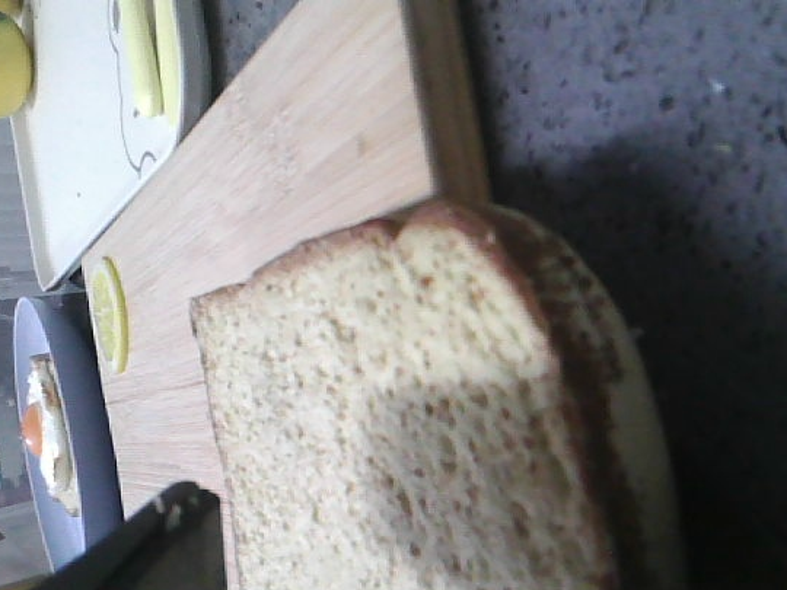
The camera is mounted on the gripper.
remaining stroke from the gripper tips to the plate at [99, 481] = 28 centimeters
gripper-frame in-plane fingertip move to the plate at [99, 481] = left by 20 centimeters, then down by 17 centimeters
